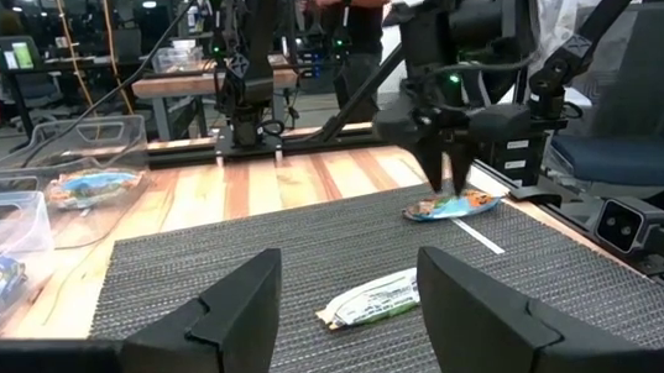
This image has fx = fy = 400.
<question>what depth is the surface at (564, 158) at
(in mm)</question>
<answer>1784mm</answer>
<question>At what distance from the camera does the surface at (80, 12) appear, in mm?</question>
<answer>3539mm</answer>
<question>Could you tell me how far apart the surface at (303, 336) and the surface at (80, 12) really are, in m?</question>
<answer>4.275m</answer>
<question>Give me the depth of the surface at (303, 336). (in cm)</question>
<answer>32.1cm</answer>
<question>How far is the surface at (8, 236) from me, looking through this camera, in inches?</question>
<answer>16.1in</answer>
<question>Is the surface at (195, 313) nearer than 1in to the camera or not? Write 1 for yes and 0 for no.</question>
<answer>0</answer>
